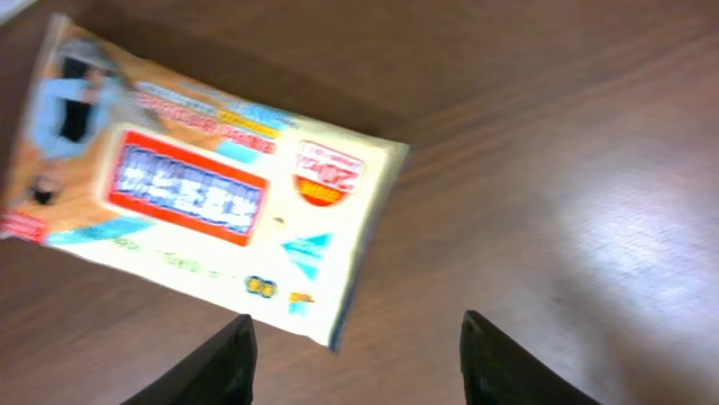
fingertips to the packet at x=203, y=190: 146 mm
